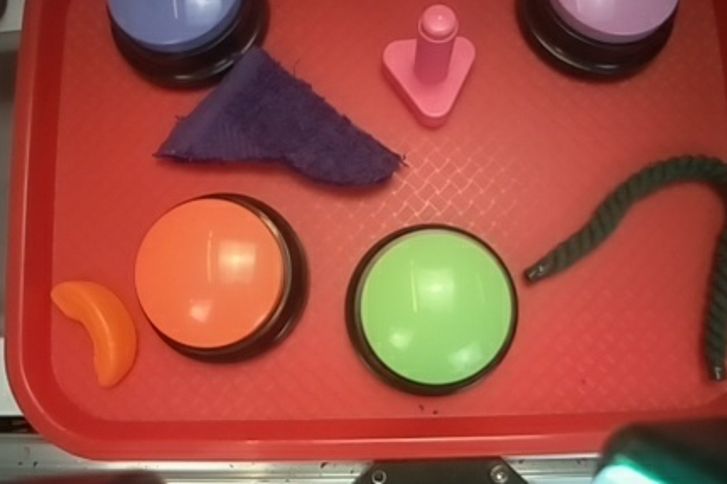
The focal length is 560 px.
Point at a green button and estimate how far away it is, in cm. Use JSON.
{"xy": [436, 307], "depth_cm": 27.1}
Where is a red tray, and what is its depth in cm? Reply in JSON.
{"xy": [589, 385], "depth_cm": 30.2}
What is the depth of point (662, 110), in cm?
31.1
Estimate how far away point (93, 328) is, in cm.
29.3
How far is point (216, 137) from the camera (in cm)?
30.0
